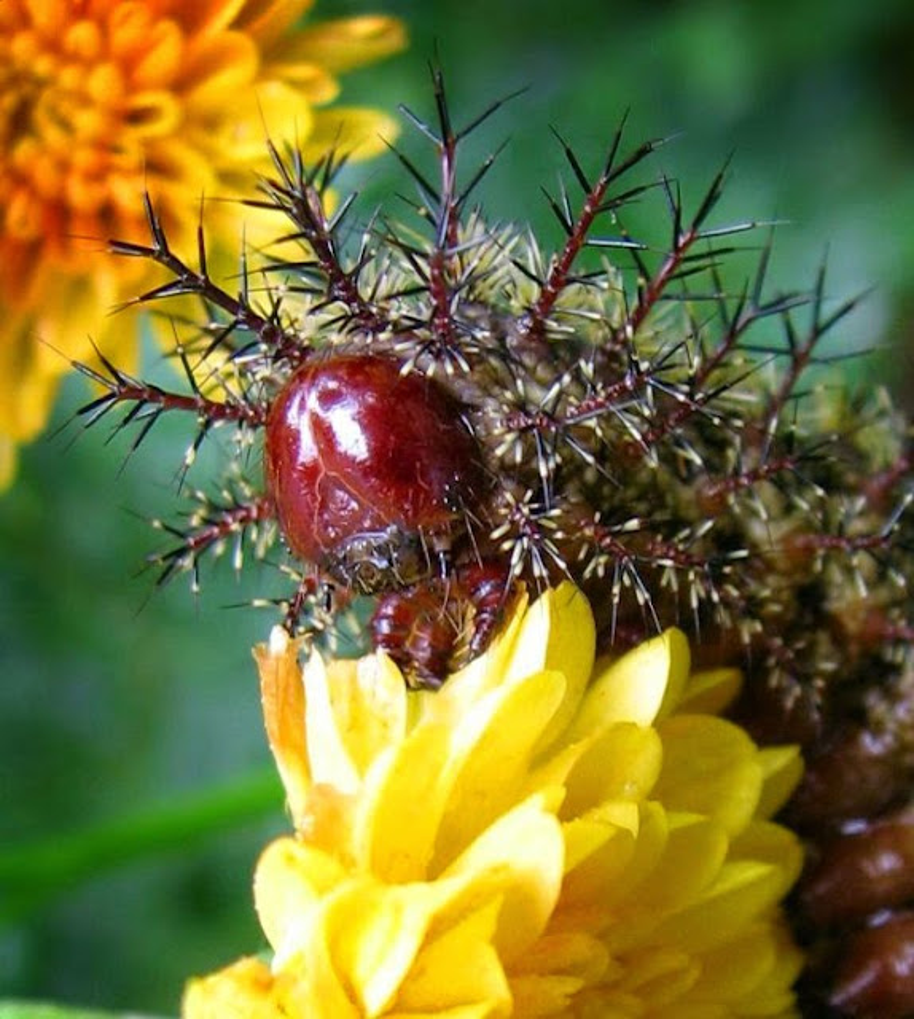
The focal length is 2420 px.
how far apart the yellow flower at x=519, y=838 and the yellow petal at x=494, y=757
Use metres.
0.002m
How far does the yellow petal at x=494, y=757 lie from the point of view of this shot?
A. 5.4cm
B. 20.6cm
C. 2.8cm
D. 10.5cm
A
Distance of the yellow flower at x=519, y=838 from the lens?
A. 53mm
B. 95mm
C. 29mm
A
